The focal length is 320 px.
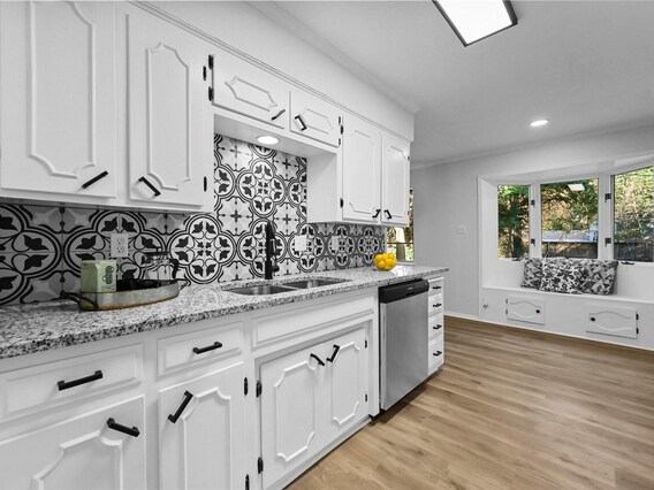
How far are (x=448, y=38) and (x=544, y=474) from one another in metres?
2.48

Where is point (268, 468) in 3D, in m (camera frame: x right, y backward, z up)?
(-0.25, -1.37, -0.97)

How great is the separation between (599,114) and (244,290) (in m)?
3.80

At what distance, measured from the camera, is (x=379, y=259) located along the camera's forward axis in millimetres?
2616

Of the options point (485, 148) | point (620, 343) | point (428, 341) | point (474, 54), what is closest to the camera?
point (474, 54)

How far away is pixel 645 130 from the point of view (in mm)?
3402

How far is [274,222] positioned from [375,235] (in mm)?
1292

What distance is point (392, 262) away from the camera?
8.76ft

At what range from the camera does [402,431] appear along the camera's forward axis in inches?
76.1

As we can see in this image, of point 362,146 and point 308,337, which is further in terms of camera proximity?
point 362,146

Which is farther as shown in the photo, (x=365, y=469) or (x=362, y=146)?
(x=362, y=146)

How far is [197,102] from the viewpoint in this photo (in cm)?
146

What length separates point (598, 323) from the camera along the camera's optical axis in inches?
145

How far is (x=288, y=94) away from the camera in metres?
1.88

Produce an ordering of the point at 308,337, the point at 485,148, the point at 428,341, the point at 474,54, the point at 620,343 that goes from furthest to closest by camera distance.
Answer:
the point at 485,148
the point at 620,343
the point at 428,341
the point at 474,54
the point at 308,337

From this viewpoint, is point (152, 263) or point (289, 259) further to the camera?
point (289, 259)

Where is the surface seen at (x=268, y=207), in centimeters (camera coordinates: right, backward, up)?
(-39, -214, 25)

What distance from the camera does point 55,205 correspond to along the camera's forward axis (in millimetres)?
1281

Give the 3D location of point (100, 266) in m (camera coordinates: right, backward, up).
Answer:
(-0.81, -1.13, -0.08)

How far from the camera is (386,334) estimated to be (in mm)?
2014

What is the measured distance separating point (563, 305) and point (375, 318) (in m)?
3.20

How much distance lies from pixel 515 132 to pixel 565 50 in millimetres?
1687

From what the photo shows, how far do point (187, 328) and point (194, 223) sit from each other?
0.80 metres
